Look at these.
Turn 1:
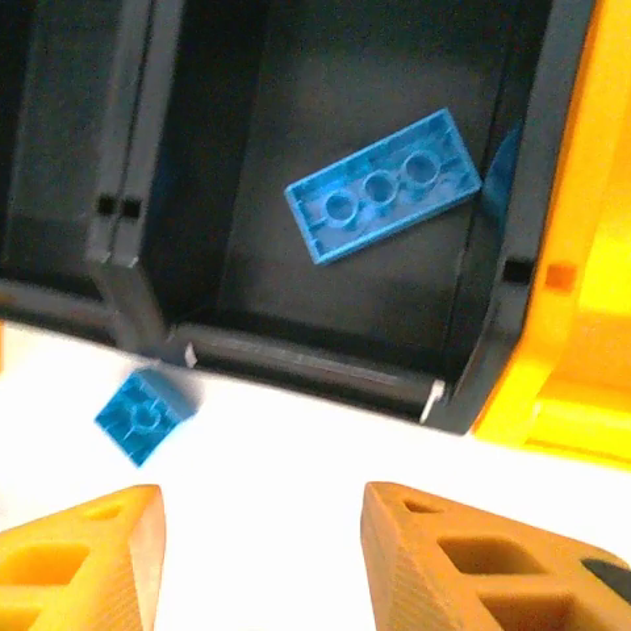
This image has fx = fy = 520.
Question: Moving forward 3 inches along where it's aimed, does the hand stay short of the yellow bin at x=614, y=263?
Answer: Yes.

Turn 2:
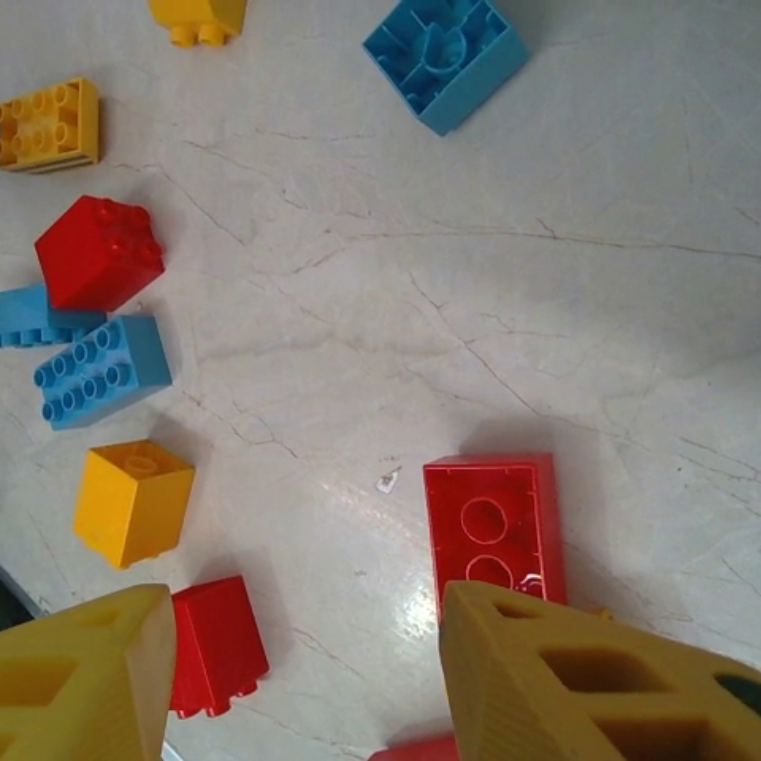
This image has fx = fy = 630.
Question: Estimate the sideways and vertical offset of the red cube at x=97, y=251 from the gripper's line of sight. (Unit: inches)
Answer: Shift it 3.1 inches to the left and 0.5 inches up.

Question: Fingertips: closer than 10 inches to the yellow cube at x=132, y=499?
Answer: Yes.

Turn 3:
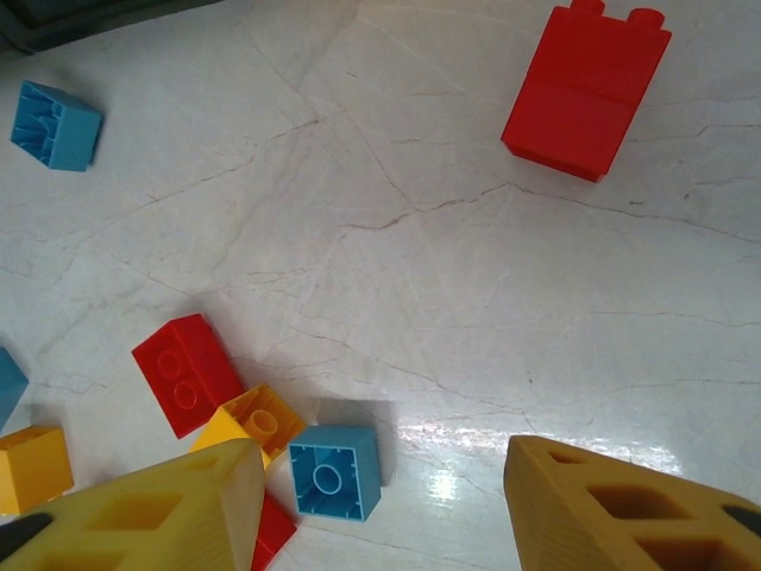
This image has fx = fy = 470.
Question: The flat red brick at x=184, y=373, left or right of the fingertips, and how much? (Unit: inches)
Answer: Around 3.5 inches to the left.

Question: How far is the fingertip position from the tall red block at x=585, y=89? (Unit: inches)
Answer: About 4.4 inches straight-line.

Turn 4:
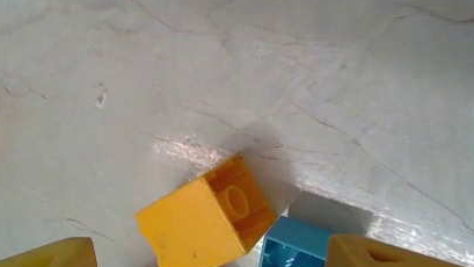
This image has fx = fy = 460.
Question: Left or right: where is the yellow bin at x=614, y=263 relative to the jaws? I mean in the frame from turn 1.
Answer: It's right for the yellow bin at x=614, y=263.

